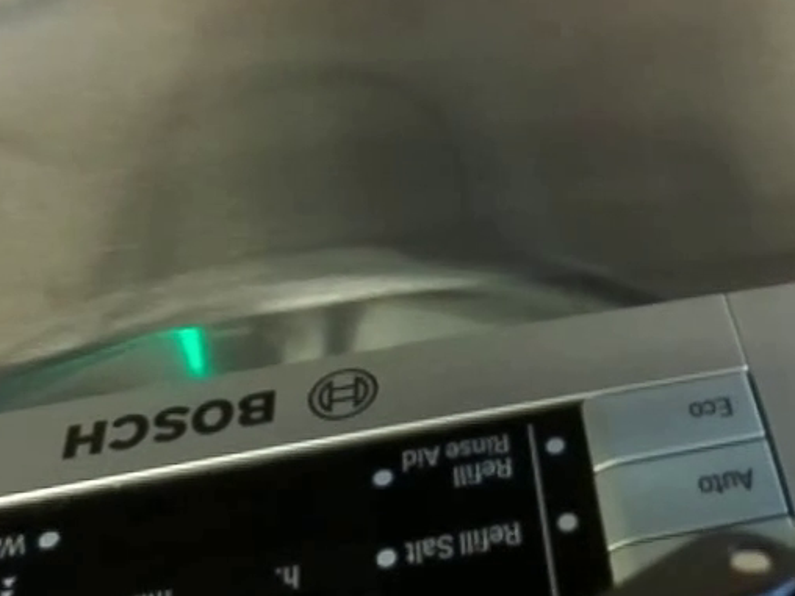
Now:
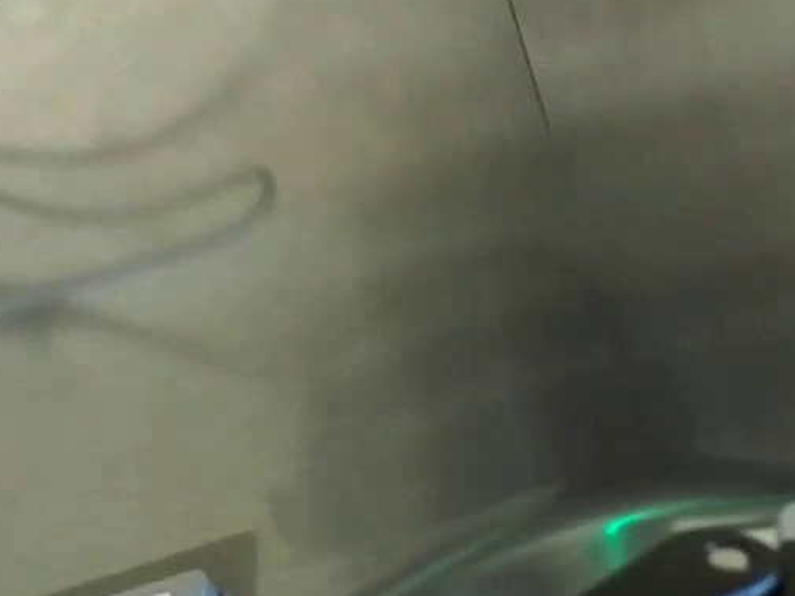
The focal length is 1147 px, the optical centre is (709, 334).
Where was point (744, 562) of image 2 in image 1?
on the gripper
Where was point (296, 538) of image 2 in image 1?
out of view
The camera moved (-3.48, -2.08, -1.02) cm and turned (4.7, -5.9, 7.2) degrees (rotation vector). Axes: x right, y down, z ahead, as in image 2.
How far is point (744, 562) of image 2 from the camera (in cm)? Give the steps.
Match in image 1: it moves with the camera, so can't triangulate
Depth ≈ 12.0 cm
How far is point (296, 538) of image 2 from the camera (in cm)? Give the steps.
Match in image 1: out of view, so can't triangulate
Depth ≈ 27.6 cm
